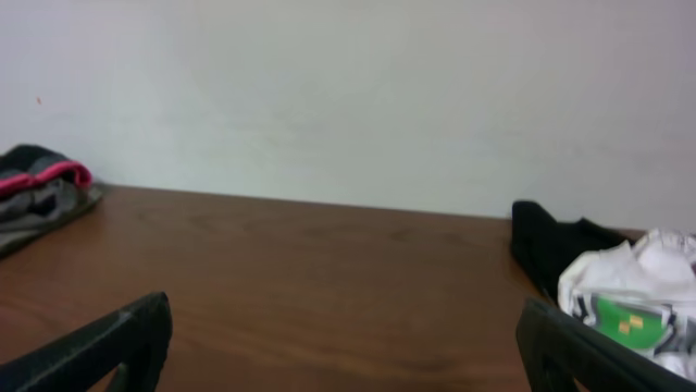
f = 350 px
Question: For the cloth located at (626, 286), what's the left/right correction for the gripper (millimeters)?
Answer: 280 mm right

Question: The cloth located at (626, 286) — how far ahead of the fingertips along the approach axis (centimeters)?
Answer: 20.9 cm

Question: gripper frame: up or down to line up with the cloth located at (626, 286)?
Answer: down

